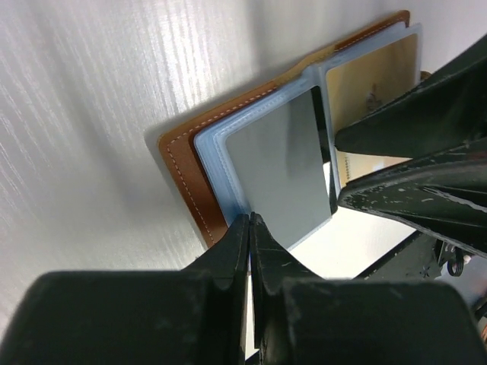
Query: Which half of a non-mirrored copy of this photo contains the beige credit card at [366, 83], right or left?
(1) left
(2) right
Result: 2
Query: After spinning the image a half circle, would the beige credit card at [366, 83] lie right or left of centre?
(1) left
(2) right
Result: 1
